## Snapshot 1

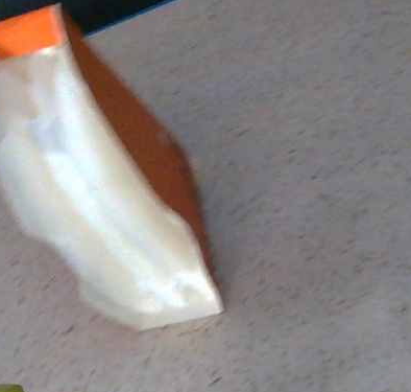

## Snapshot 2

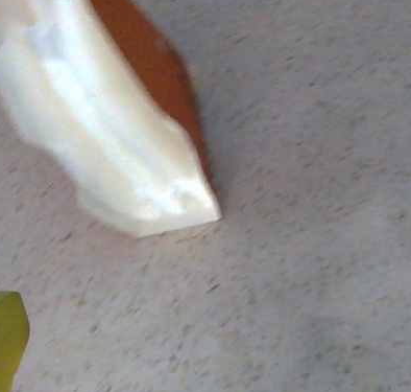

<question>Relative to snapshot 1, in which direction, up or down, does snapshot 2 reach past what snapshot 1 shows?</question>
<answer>down</answer>
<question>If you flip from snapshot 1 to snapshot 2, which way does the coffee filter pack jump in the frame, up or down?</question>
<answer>up</answer>
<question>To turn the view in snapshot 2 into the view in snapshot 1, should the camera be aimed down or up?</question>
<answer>up</answer>
